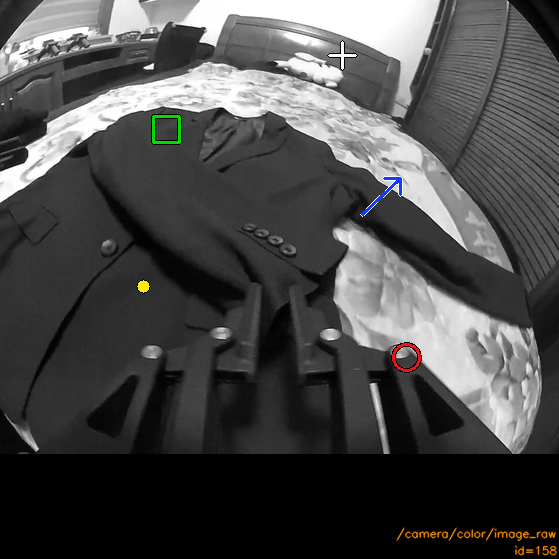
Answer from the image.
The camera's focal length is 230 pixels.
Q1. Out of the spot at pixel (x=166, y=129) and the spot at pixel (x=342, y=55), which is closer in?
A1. The spot at pixel (x=166, y=129)

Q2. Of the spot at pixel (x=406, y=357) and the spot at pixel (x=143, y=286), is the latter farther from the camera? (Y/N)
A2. Y

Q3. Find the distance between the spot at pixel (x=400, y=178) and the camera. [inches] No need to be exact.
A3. 20 inches

